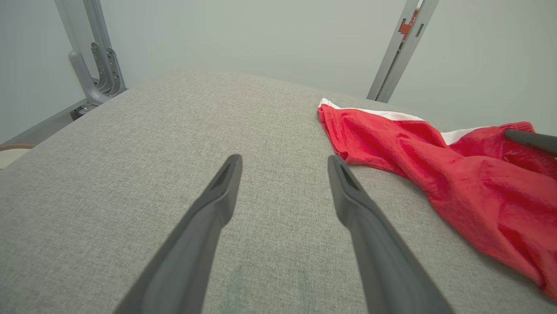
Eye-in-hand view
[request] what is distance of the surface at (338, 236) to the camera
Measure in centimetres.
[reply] around 18.2 centimetres
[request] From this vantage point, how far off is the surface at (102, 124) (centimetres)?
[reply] around 26.1 centimetres
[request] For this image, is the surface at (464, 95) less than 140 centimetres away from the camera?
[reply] yes
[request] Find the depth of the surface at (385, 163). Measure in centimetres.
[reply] around 24.7 centimetres
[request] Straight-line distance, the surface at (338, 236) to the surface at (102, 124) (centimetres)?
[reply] around 30.5 centimetres
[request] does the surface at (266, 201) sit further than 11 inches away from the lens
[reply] no
